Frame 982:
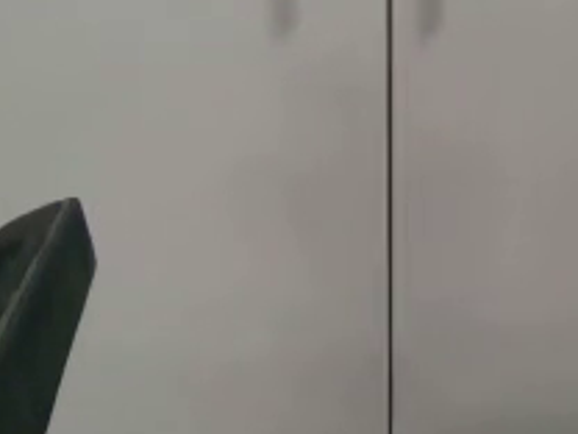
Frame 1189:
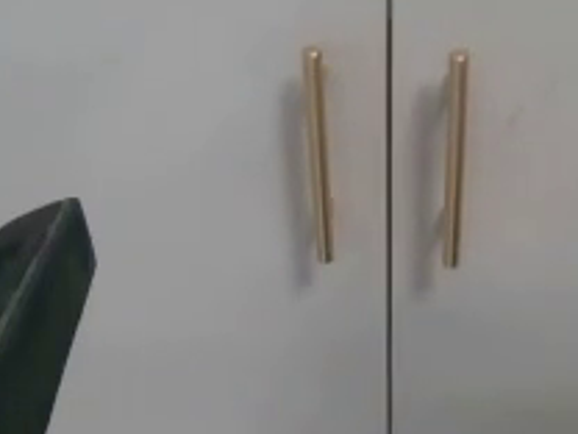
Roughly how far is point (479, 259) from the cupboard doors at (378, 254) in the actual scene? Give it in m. 0.066 m
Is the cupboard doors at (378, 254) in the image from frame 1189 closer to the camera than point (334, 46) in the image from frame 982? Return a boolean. false
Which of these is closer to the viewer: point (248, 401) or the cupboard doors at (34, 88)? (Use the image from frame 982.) the cupboard doors at (34, 88)
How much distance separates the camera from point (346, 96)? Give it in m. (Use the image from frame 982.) 0.535 m
